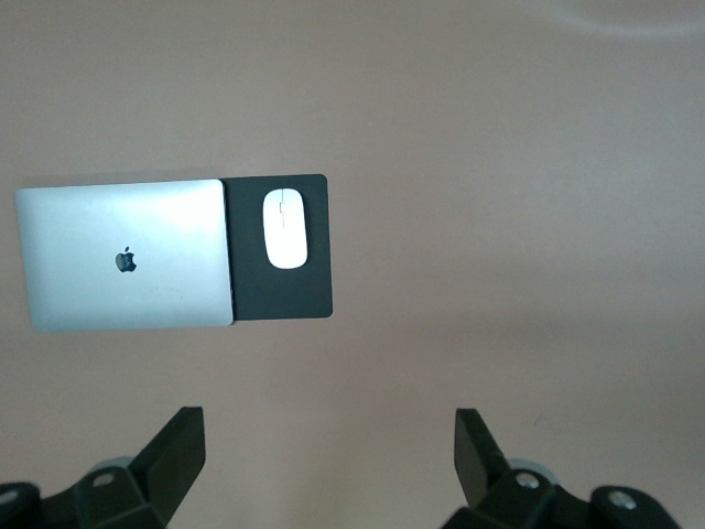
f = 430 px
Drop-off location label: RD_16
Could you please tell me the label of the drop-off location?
The drop-off location label is RD_16.
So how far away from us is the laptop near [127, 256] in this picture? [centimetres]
around 61.2 cm
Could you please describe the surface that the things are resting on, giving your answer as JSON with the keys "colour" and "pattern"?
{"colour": "greyish beige", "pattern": "plain"}
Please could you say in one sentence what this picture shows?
The picture shows a closed silver laptop beside a white mouse on a dark mat, with black gripper fingers at the bottom edge.
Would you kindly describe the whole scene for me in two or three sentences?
A closed silver laptop with a dark apple logo lies on a plain, greyish-beige surface, next to a dark mat with a white computer mouse on it. Two black gripper fingers reach in from the bottom of the view, and the right side of the surface is empty.
